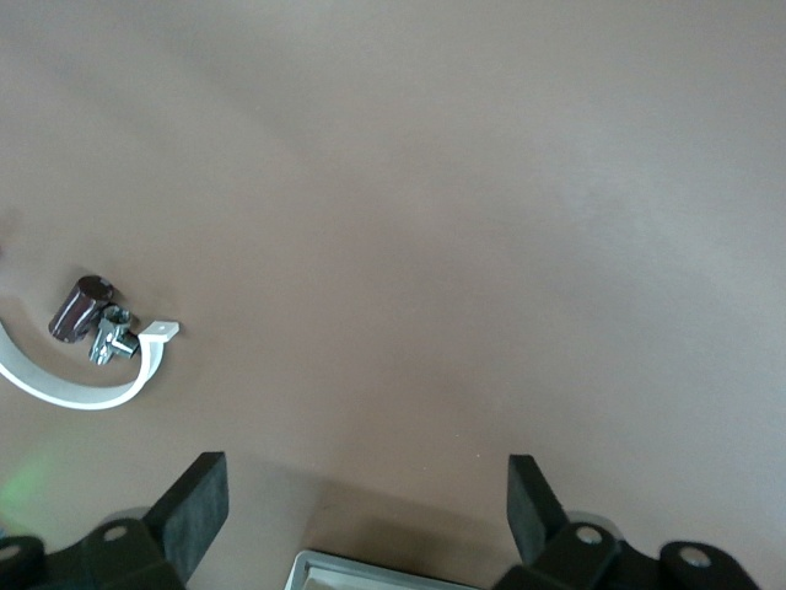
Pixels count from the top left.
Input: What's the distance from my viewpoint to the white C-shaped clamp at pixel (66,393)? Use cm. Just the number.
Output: 46.6
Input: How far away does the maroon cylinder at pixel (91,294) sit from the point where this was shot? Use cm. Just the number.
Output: 40.5
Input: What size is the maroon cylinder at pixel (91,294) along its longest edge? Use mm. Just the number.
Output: 67
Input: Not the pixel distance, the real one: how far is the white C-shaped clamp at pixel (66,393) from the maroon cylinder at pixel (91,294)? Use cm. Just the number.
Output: 13.2
